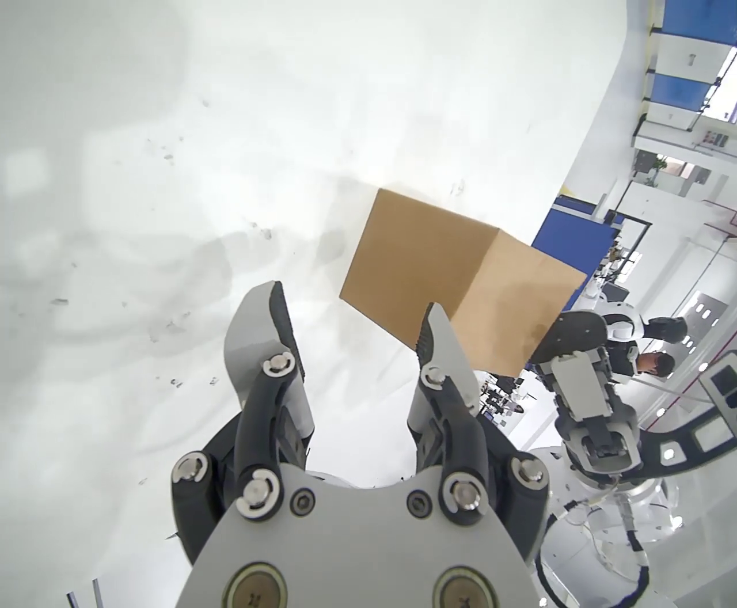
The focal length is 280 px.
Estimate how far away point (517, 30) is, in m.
0.193
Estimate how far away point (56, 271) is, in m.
0.085
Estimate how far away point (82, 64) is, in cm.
6.6
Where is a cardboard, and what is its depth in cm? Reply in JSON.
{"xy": [500, 292], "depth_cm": 15.5}
